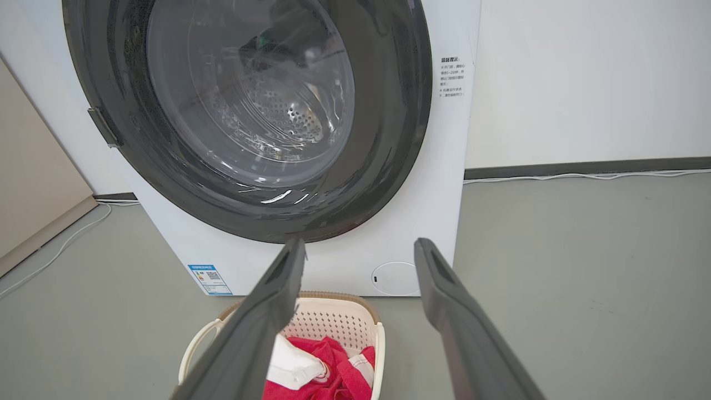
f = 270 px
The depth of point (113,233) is 1.016 metres.
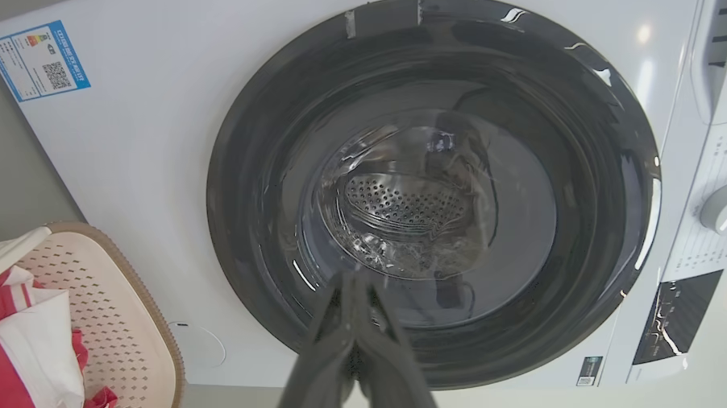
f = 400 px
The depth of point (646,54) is 0.327 metres.
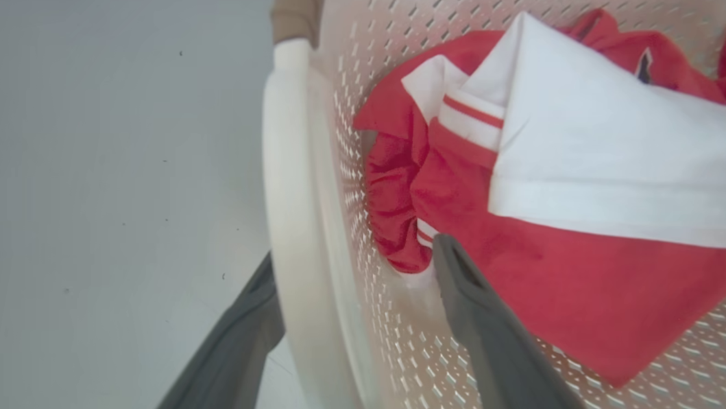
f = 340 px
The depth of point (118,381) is 0.225 metres.
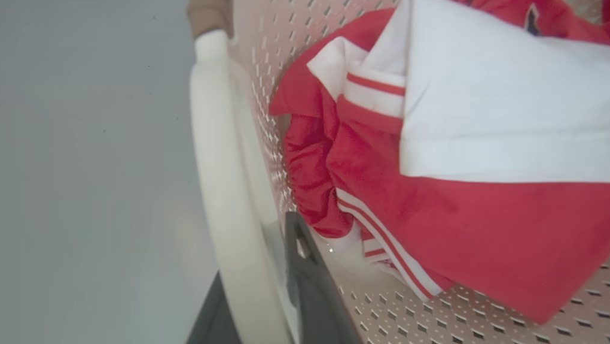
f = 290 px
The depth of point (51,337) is 0.309 metres.
